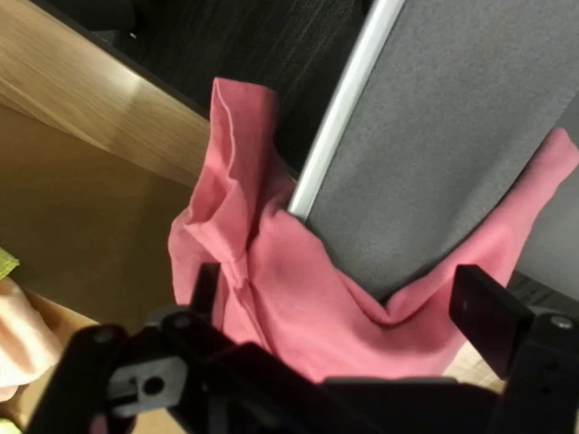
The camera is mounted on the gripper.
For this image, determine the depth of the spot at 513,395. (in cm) 8.4 cm
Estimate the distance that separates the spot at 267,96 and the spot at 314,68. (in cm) 99.5 cm
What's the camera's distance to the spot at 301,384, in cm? 8.6 cm
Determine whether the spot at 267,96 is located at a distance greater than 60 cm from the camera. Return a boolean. false
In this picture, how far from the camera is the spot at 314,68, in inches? 46.4 in
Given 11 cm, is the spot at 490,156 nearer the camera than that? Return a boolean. false
